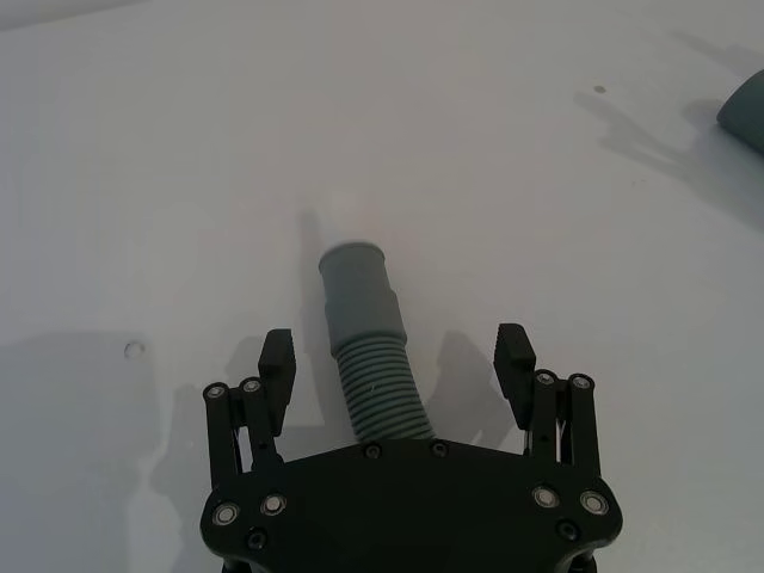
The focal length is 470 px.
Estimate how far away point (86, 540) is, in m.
0.146
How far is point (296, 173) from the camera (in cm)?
21.3
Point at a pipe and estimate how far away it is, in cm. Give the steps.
Pixel: (380, 387)
Endpoints: (331, 355), (405, 335)
Apparent size = sqrt((405 - 331)^2 + (355 - 335)^2) = 77 px
Real size: about 2.7 cm
Distance = focal length * real size / apparent size = 470 * 2.7 / 77 = 16.5 cm
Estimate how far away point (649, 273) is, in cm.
21.1
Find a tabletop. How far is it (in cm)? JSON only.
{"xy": [145, 179], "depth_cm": 20.3}
